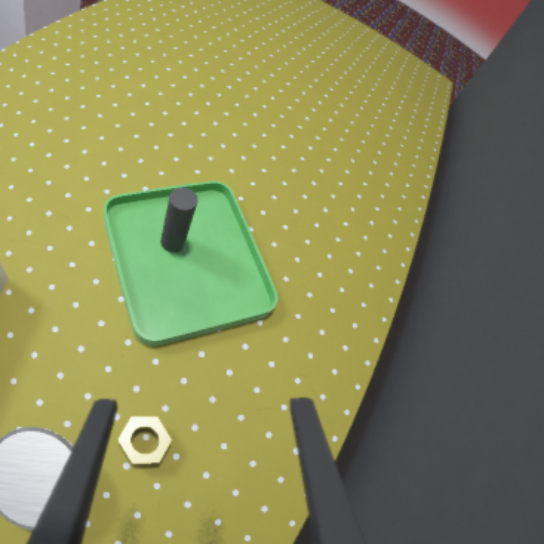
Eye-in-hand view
Input: how should u move the fingers to reach the nut at column 159, row 432 (side, height, depth)
A: 0.046 m right, 0.165 m down, 0.149 m forward
B: 0.046 m right, 0.165 m up, 0.149 m forward
C: 0.046 m left, 0.165 m down, 0.149 m forward
D: 0.046 m left, 0.165 m up, 0.149 m forward
Output: C: 0.046 m left, 0.165 m down, 0.149 m forward
Input: How close are the fingertips to the can at column 24, row 473, distance-wise?
A: 0.796 m
B: 0.236 m
C: 0.531 m
D: 0.354 m
Output: B: 0.236 m
Input: Figure out if the end effector must move up or down in its own image frame to point at the spot at column 165, row 488.
A: up
B: down
Output: B: down
Input: Quick one: fingertip distance to the cylinder at column 178, row 220?
A: 0.271 m
B: 0.588 m
C: 0.125 m
Output: A: 0.271 m
Input: Does the hand's line of travel pass the tray at column 193, row 274 at a distance of 0.05 m or less?
A: No
B: Yes
Output: A: No
